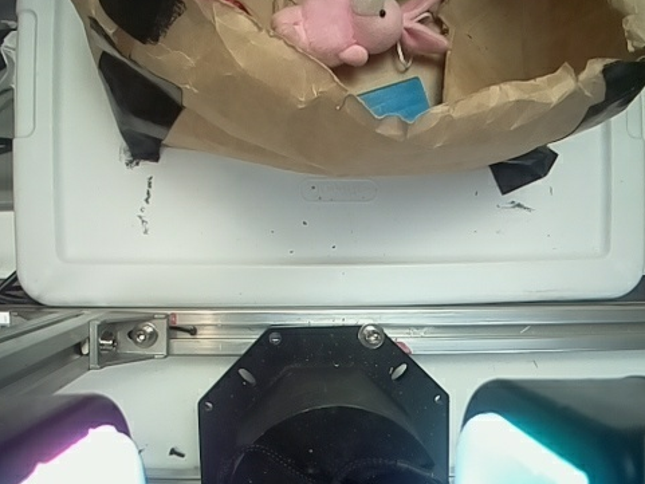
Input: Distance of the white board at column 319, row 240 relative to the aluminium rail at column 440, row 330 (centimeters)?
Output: about 10 centimeters
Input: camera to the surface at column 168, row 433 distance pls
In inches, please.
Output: about 11 inches
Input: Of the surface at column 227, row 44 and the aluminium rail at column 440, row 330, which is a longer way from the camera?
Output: the aluminium rail at column 440, row 330
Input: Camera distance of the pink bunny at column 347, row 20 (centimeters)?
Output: about 26 centimeters
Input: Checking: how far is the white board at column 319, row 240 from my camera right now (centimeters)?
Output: about 29 centimeters
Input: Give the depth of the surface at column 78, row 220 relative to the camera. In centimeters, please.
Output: about 28 centimeters
